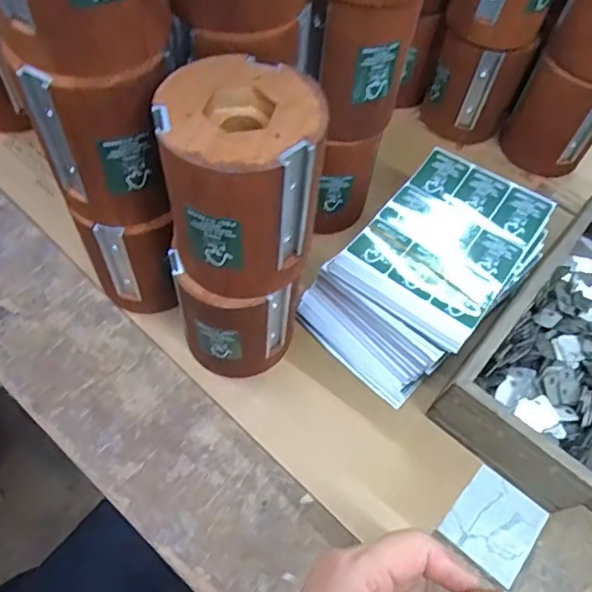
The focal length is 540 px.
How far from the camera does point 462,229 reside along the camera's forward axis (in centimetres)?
40.3

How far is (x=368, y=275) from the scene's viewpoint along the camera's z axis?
37.5cm

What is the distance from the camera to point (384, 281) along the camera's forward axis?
372mm

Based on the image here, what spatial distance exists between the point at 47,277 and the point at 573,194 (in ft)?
1.55

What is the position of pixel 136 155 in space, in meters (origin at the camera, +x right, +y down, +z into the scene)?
(-0.085, -0.075, 0.288)

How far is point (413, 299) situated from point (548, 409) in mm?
112

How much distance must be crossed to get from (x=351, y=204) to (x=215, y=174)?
0.783ft

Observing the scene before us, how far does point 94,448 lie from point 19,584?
0.550 ft

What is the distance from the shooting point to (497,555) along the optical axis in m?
0.34

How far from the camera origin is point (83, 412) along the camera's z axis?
0.37 meters

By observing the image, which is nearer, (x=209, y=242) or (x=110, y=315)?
(x=209, y=242)

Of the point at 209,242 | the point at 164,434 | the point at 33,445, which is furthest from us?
the point at 33,445

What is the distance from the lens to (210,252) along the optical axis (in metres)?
0.27

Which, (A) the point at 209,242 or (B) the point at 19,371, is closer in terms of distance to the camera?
(A) the point at 209,242

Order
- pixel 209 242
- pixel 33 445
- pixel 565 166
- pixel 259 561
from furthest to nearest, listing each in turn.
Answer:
pixel 33 445 → pixel 565 166 → pixel 259 561 → pixel 209 242

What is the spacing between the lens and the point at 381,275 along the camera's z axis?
37.3 cm

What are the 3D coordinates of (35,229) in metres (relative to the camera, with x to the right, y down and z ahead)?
(-0.223, -0.057, 0.461)

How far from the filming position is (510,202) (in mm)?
411

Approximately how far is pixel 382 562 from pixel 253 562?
0.407 feet

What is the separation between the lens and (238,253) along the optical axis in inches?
10.69

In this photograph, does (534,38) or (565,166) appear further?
(565,166)

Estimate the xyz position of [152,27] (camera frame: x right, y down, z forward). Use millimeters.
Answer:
(-66, -124, 247)

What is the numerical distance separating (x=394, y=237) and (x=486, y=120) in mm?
214
